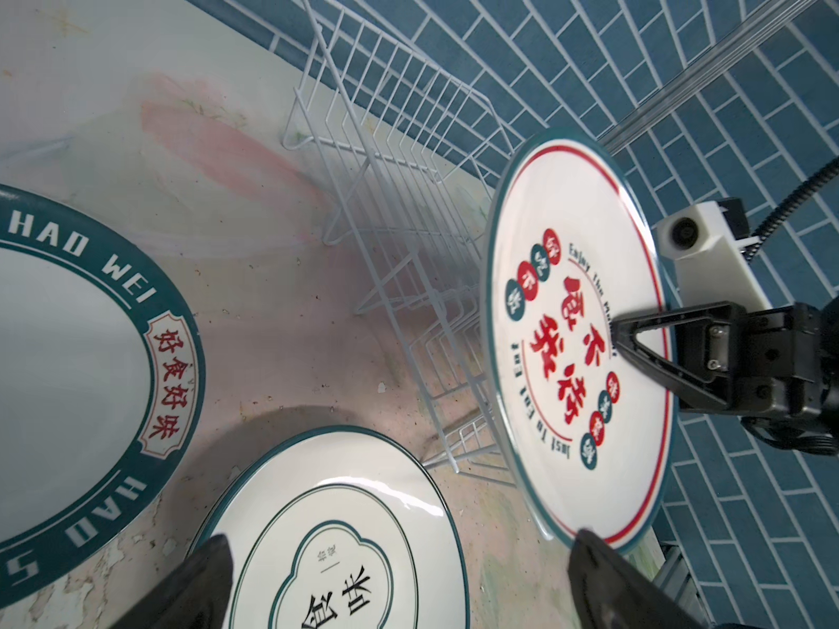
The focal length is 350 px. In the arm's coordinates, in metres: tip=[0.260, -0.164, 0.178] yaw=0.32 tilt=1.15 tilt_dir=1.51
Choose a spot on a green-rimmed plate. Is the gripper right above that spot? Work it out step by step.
Green-rimmed plate: at (571, 256)
Spot straight below the gripper: (206, 566)
Offset right in the image ≈ 0.099 m
Offset up in the image ≈ 0.134 m
Image right, in the arm's axes = (cos(yaw), sin(yaw)) = (cos(0.32), sin(0.32)) = (0.949, 0.315)
Image up, in the arm's axes = (-sin(yaw), cos(yaw)) = (-0.315, 0.949)
Move = offset right × image right + offset up × image up = 0.099 × (0.949, 0.315) + 0.134 × (-0.315, 0.949) = (0.052, 0.158) m
Target = tip + move = (0.260, -0.164) + (0.052, 0.158) = (0.312, -0.006) m
Distance to move = √(0.052² + 0.158²) = 0.166 m
Lined up (within 0.02 m)? 0.166 ≥ 0.02, so no
